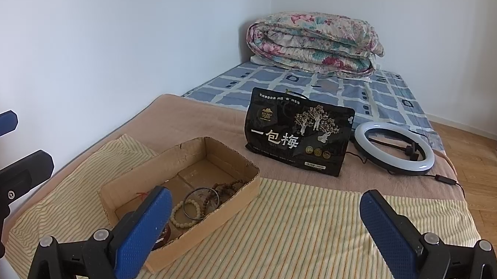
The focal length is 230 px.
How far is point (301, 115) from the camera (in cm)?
48.0
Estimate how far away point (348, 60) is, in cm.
112.1
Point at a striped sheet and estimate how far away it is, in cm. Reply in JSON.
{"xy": [295, 269], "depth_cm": 28.4}
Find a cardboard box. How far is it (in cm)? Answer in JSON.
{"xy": [201, 161], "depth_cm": 48.5}
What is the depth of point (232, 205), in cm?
34.7
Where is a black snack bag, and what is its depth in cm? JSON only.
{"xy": [303, 133], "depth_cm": 48.5}
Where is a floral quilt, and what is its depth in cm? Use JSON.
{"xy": [328, 45], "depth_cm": 111.0}
